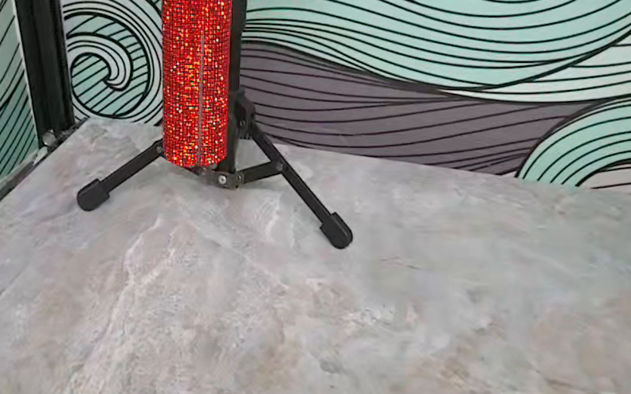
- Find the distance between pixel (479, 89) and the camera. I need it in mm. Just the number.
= 484
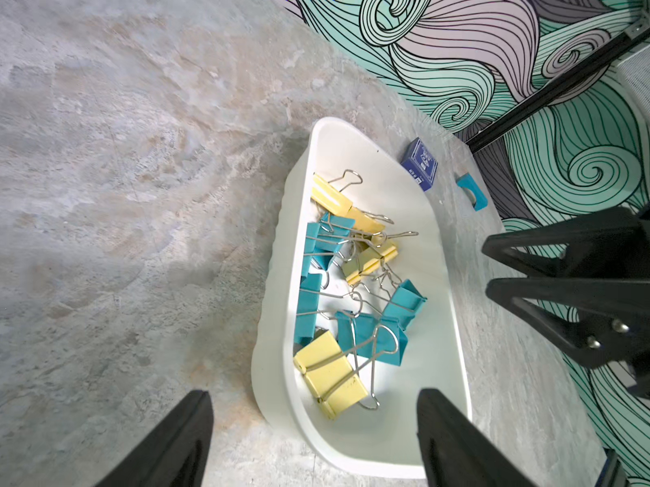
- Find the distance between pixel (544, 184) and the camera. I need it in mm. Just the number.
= 700
